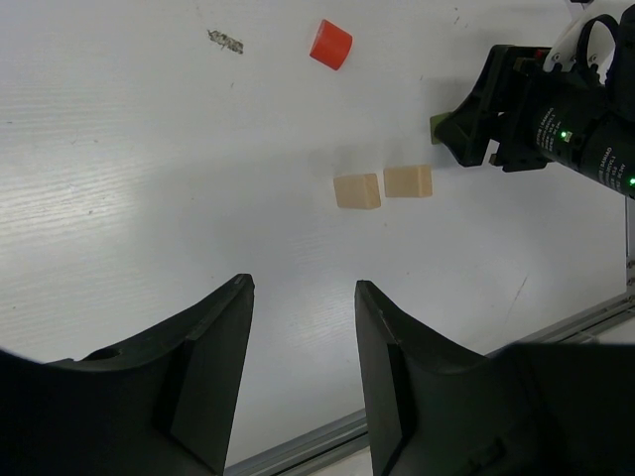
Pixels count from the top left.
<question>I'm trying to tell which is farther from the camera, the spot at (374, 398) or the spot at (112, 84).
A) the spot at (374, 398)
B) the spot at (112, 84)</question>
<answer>B) the spot at (112, 84)</answer>
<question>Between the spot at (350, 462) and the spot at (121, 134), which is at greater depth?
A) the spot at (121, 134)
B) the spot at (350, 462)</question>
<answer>B) the spot at (350, 462)</answer>
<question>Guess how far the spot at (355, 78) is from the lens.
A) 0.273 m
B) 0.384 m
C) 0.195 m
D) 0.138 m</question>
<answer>B) 0.384 m</answer>
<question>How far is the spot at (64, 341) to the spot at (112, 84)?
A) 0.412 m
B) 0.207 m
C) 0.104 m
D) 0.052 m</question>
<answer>B) 0.207 m</answer>
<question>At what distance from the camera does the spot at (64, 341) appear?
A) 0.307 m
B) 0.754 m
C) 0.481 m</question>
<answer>A) 0.307 m</answer>
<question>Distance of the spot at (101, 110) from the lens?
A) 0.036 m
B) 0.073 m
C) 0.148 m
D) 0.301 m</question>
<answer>D) 0.301 m</answer>
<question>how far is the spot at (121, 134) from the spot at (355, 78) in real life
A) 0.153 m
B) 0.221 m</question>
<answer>B) 0.221 m</answer>
